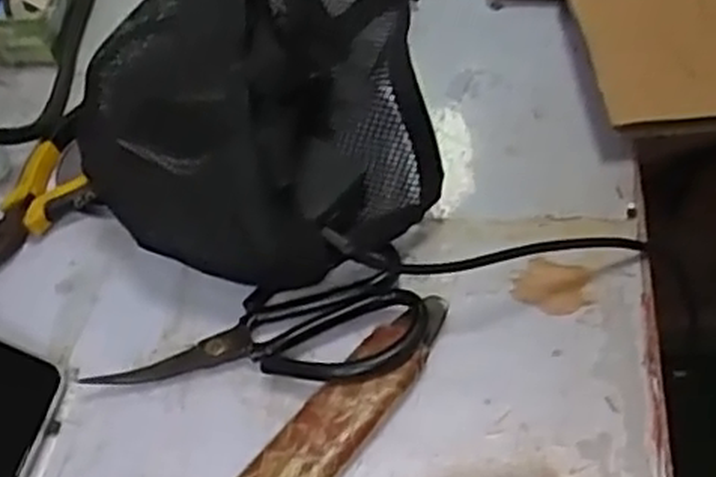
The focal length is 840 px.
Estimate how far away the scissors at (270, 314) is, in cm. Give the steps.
Edges: (76, 380), (441, 325)
Physical size parallel to the image plane ≈ 20.1 cm
Apparent size = √((441 - 76)² + (380 - 325)²) = 369 px
Depth = focal length · physical size / apparent size = 840 · 20.1 / 369 = 45.8 cm
